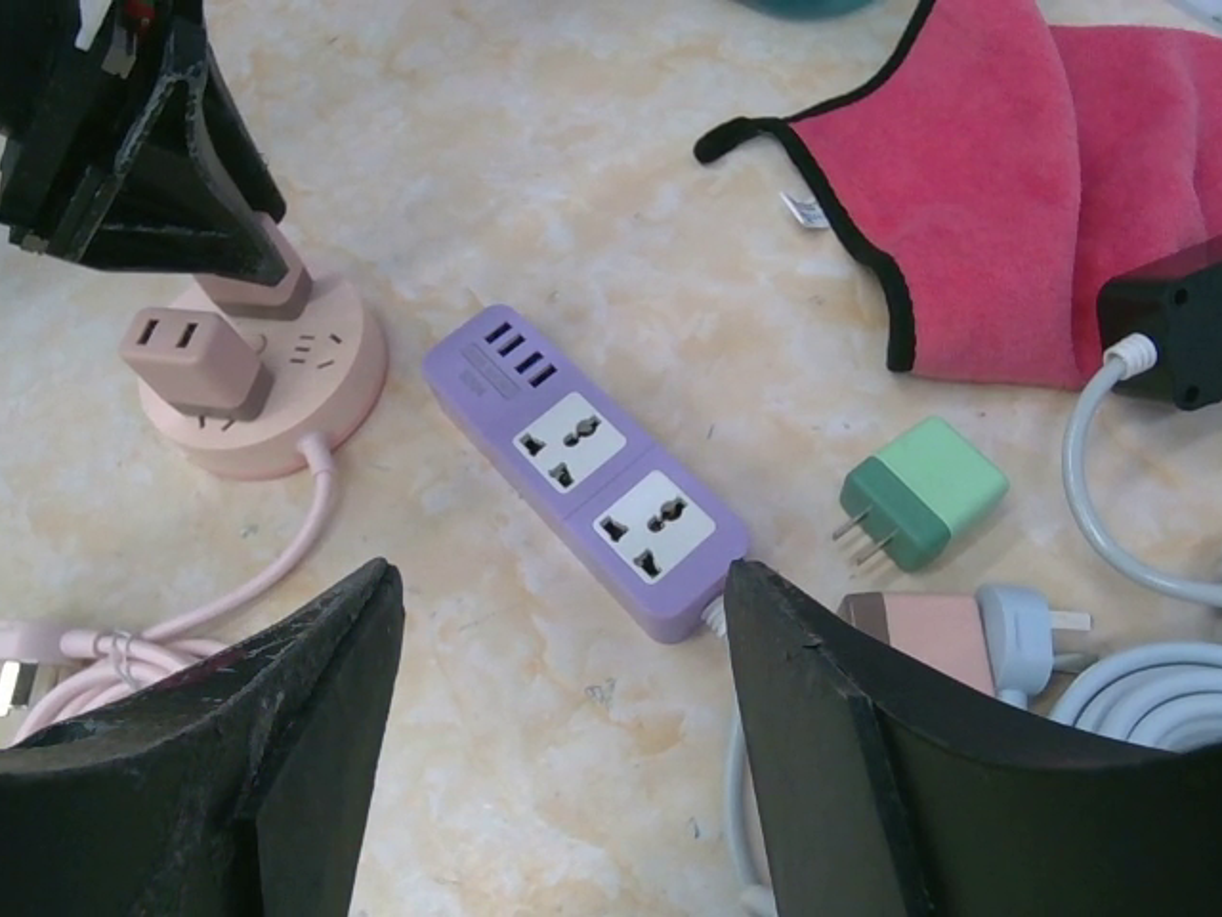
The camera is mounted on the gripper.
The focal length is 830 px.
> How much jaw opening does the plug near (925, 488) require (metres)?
Best guess: 0.050 metres.
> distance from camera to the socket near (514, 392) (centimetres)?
It's 33.9 centimetres away.
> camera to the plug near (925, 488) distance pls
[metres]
Close to 0.300 metres.
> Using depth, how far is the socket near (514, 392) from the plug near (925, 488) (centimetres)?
About 16.2 centimetres.
